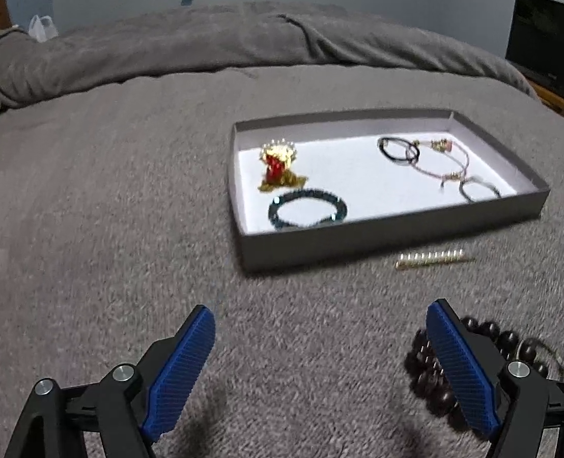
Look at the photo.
Query: How much distance separates the camera from the surface at x=388, y=331? Give it in centimeters.
Result: The z-distance from the camera to the surface at x=388, y=331 is 16.9 cm.
Query: How far does the surface at x=382, y=377 sit from the surface at x=388, y=331? Give it in centimeters.
Result: The actual distance between the surface at x=388, y=331 and the surface at x=382, y=377 is close to 3.1 cm.
Query: Is the gap between the camera and the surface at x=553, y=238 smaller than 10 cm? Write 1 for yes and 0 for no.
Result: 0
Query: For this image, determine the depth of the surface at x=502, y=15. Give it in centimeters.
Result: Seen from the camera, the surface at x=502, y=15 lies at a depth of 128.2 cm.
Query: What's the camera's distance to the surface at x=303, y=208? Give it in centimeters.
Result: The distance from the camera to the surface at x=303, y=208 is 26.4 cm.
Query: Is the surface at x=405, y=123 further away from the camera than the surface at x=327, y=424? Write 1 for yes and 0 for no.
Result: 1
